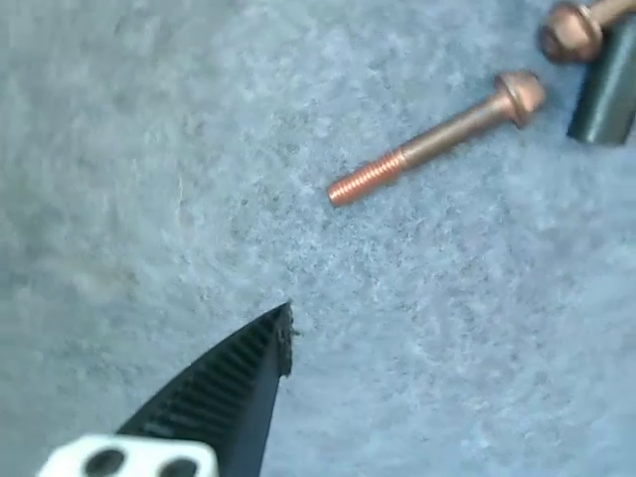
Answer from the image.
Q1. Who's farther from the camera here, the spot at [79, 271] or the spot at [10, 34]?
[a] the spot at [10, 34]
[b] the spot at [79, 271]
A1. b

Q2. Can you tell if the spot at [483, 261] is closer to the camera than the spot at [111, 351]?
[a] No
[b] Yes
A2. b

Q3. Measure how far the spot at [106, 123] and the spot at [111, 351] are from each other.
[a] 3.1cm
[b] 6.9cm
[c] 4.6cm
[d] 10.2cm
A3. d

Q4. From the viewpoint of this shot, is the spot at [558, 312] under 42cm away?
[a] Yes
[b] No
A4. a

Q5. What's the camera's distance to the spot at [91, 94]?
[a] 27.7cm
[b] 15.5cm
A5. b

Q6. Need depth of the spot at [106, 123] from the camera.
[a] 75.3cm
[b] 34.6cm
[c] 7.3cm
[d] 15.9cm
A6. d

